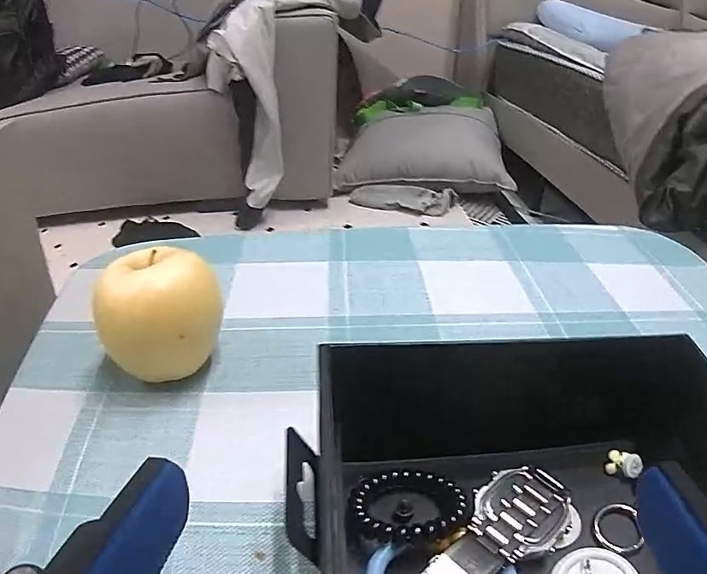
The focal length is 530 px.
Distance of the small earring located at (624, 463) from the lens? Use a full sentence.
The estimated depth of the small earring located at (624, 463) from the camera is 226 mm.
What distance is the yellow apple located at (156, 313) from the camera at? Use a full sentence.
From where the picture was taken, the yellow apple located at (156, 313) is about 254 mm away.
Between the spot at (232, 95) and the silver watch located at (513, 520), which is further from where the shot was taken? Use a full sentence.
For the silver watch located at (513, 520) versus the spot at (232, 95), the deeper object is the spot at (232, 95).
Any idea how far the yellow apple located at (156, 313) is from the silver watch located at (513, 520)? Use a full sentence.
The direct distance between the yellow apple located at (156, 313) and the silver watch located at (513, 520) works out to 194 mm.
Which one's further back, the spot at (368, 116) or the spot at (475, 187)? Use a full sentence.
Of the spot at (368, 116) and the spot at (475, 187), the camera is farther from the spot at (368, 116).
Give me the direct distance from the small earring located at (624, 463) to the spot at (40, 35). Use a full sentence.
Between the small earring located at (624, 463) and the spot at (40, 35), the distance is 1650 mm.
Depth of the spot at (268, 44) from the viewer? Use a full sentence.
Measured from the camera, the spot at (268, 44) is 1107 mm away.
